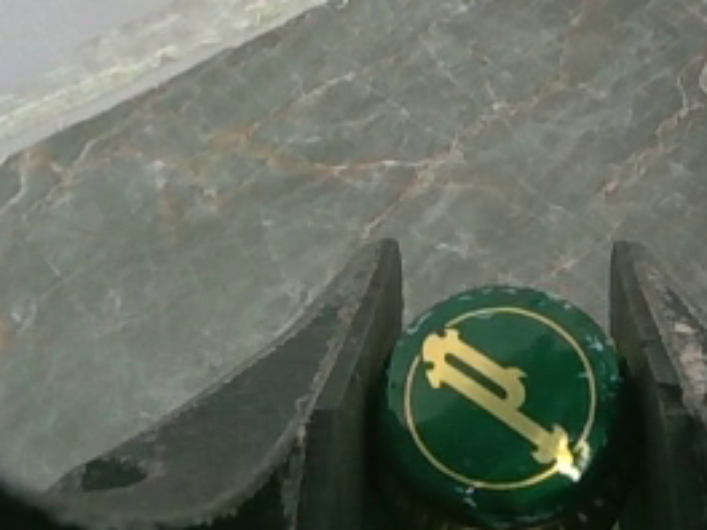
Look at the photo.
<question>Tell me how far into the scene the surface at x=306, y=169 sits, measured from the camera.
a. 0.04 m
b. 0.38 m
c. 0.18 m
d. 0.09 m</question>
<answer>b.</answer>
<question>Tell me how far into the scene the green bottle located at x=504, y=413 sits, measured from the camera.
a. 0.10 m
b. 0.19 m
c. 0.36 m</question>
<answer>a.</answer>
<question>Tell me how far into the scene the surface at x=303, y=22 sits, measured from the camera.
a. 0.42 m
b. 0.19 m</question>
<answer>a.</answer>
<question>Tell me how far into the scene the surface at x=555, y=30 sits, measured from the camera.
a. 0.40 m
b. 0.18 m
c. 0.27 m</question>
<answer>a.</answer>
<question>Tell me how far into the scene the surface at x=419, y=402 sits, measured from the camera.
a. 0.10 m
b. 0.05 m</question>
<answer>a.</answer>
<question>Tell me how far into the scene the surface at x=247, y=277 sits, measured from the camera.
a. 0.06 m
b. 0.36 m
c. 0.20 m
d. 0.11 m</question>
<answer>b.</answer>
